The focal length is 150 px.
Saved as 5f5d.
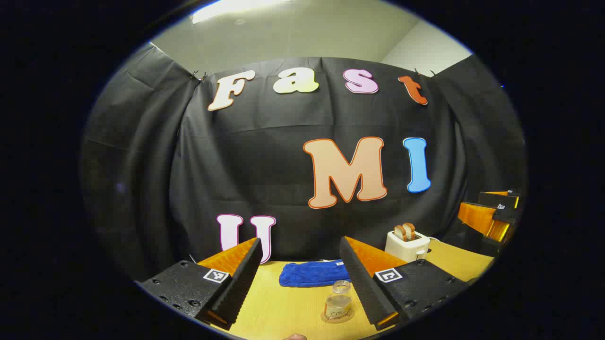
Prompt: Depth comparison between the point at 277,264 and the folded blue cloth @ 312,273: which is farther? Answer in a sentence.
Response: In terms of distance to the camera, between the point at 277,264 and the folded blue cloth @ 312,273 the larger belongs to the point at 277,264.

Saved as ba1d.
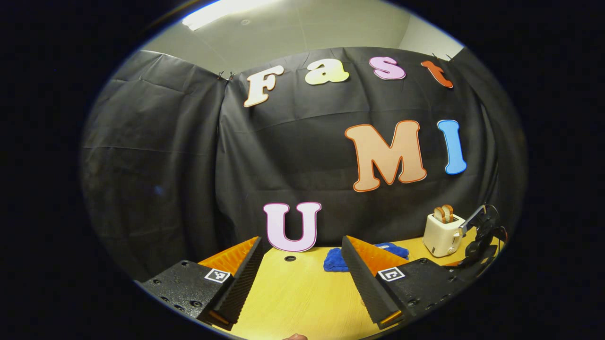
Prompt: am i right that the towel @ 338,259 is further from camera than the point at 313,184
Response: No

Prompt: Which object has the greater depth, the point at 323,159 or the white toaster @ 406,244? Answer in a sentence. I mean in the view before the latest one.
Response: Comparing how far the point at 323,159 and the white toaster @ 406,244 are from the camera, the farther is the point at 323,159.

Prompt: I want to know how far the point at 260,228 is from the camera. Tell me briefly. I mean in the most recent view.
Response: The point at 260,228 sits 73.9 centimetres from the camera.

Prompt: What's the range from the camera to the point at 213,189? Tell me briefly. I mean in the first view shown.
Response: The depth of the point at 213,189 is 61.4 centimetres.

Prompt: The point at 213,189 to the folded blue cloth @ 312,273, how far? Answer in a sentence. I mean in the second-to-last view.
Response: distance from the point at 213,189 to the folded blue cloth @ 312,273 is roughly 59.2 centimetres

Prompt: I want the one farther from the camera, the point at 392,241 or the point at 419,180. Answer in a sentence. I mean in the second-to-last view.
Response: Given the point at 392,241 and the point at 419,180, the farther one from the lens is the point at 419,180.

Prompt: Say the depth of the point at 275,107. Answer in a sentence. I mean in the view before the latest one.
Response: From the lens, the point at 275,107 is about 65.5 centimetres away.

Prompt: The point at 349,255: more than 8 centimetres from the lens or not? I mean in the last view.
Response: Yes

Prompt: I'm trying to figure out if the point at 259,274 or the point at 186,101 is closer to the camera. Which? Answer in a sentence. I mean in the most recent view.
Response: Of the two, the point at 259,274 and the point at 186,101, the one nearest the camera is the point at 259,274.

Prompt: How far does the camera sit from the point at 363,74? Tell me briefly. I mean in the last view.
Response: The point at 363,74 is at a depth of 59.8 centimetres.

